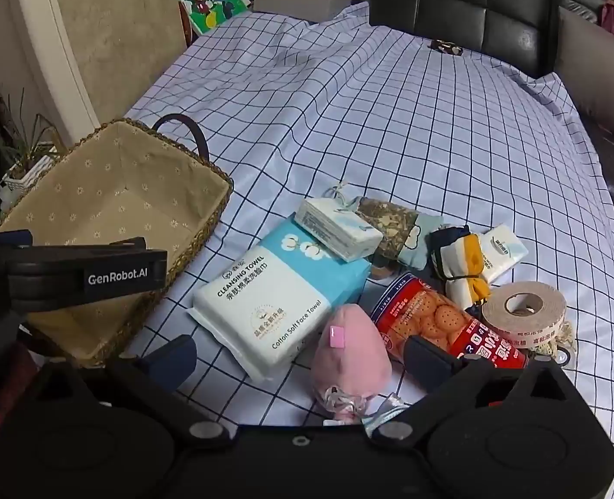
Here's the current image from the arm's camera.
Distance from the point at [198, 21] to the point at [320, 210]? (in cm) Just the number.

71.6

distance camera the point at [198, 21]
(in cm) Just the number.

65.0

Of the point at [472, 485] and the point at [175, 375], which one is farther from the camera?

point at [175, 375]

